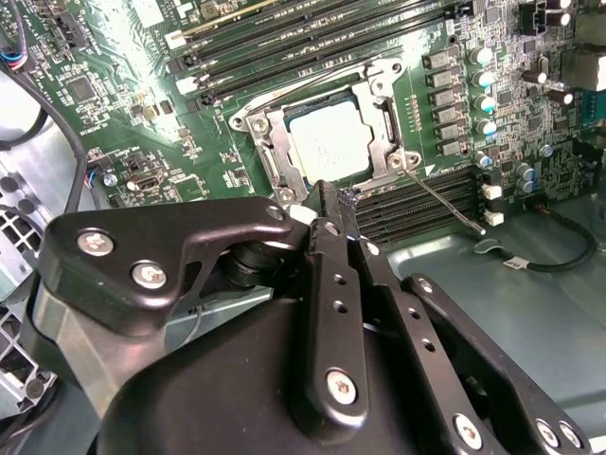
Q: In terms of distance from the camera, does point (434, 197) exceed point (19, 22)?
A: yes
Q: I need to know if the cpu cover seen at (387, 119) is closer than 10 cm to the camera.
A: no
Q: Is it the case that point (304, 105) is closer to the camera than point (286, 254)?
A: no
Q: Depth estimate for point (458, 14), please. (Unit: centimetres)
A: The depth is 19.3 cm.
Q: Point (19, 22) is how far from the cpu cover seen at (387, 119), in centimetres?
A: Approximately 19.4 cm.
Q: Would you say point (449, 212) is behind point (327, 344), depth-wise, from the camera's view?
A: yes
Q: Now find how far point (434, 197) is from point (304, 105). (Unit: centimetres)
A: My estimate is 10.5 cm.
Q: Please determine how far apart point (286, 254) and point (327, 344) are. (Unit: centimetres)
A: Around 4.4 cm, point to point.
